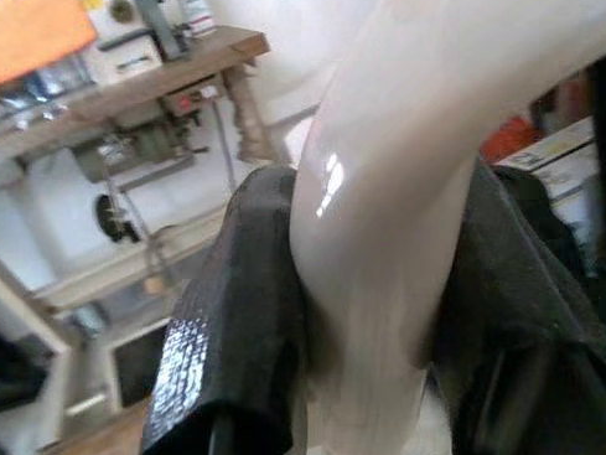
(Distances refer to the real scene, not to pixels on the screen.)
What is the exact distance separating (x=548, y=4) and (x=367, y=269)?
4.3cm

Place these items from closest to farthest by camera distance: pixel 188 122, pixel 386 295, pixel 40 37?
1. pixel 386 295
2. pixel 40 37
3. pixel 188 122

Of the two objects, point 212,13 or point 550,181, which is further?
point 212,13

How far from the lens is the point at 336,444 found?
0.089 meters

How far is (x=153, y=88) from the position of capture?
87.1cm

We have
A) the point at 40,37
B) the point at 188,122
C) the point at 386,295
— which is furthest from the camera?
the point at 188,122

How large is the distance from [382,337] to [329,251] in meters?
0.016

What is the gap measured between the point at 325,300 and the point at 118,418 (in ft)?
3.697

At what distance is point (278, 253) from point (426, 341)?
2.5cm

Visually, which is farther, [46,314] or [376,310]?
[46,314]

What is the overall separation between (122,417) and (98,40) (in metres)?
0.754

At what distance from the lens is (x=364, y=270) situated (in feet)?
0.202

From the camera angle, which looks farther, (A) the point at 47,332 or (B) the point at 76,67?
(A) the point at 47,332

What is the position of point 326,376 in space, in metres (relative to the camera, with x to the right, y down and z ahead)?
(0.004, 0.022, 0.076)

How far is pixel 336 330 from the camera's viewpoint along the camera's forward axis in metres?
0.069

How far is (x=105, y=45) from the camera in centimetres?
92.7

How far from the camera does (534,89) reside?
0.241 ft

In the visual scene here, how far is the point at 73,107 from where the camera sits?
2.878 feet

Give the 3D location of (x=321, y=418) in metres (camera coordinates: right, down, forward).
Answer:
(0.003, 0.031, 0.084)

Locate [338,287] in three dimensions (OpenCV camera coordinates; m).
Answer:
(0.005, 0.007, 0.064)

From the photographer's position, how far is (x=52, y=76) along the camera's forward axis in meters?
1.004

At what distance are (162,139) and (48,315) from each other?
549mm

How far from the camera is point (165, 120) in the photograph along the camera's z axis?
1153 millimetres
